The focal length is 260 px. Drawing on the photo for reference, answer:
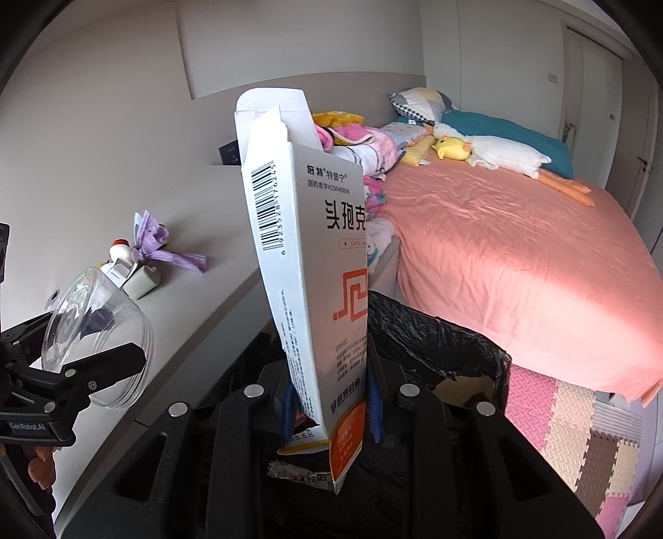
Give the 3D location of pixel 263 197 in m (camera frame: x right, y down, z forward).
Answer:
(-0.020, -0.023, 0.067)

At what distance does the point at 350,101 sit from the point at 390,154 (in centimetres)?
45.7

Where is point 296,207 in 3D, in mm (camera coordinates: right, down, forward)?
(-9, -18, 62)

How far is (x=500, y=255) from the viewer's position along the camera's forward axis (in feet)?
2.181

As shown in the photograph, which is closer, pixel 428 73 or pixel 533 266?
pixel 533 266

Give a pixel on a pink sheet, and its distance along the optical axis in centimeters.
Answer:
(518, 257), 64.5 centimeters

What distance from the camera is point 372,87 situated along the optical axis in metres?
1.197

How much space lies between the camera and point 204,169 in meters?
0.618

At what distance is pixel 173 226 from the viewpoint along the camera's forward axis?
0.397 meters

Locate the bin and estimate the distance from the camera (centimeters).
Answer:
(448, 344), 30.2 centimeters

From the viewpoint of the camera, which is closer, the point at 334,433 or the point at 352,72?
the point at 334,433

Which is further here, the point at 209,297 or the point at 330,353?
the point at 209,297

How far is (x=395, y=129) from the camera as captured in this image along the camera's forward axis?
132.0cm

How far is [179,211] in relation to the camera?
43.8cm

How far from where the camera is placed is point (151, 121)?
0.421 metres

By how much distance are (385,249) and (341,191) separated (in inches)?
27.10

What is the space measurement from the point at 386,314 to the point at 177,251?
32.5 cm

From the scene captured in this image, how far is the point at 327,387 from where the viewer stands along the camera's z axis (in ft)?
0.269

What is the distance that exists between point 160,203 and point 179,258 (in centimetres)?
37.1
